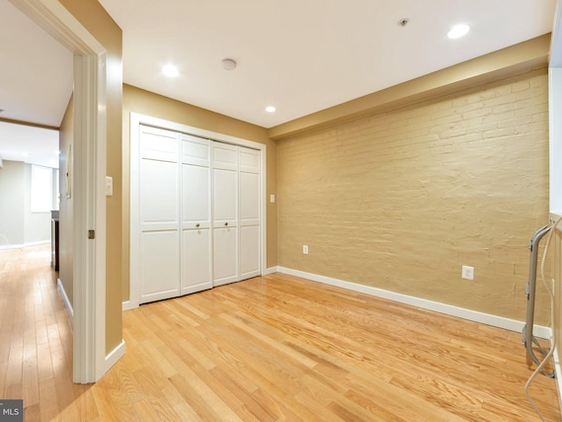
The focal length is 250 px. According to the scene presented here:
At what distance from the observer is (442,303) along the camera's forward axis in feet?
8.75

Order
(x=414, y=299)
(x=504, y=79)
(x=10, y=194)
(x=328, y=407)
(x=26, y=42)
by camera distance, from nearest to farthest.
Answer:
(x=328, y=407), (x=26, y=42), (x=504, y=79), (x=414, y=299), (x=10, y=194)

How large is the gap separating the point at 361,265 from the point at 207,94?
2.83 metres

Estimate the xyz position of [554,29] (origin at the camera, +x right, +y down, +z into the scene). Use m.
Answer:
(1.83, -1.22, 1.77)

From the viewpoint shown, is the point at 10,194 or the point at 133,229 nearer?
the point at 133,229

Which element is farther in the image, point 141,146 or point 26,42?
point 141,146

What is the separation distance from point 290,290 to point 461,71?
2957mm

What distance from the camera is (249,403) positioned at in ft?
4.54

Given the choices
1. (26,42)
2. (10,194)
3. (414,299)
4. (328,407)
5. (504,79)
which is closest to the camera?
(328,407)

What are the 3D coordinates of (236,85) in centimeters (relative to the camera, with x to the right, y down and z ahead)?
(-49, -137, 272)

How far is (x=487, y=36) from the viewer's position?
2.02m

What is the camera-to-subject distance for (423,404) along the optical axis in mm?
1416

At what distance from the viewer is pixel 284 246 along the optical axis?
426 centimetres

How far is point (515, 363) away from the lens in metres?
1.81

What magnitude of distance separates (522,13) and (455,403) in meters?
2.54

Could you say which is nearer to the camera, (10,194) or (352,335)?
(352,335)

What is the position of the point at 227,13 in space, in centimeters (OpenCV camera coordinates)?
(-37, -137, 172)

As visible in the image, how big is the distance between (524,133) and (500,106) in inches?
13.0

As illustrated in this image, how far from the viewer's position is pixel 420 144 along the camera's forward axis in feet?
9.29

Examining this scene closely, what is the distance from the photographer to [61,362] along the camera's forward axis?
5.68ft

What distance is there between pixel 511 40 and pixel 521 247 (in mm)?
1699

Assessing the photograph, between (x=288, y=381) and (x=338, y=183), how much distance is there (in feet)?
8.43

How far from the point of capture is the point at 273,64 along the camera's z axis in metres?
2.36
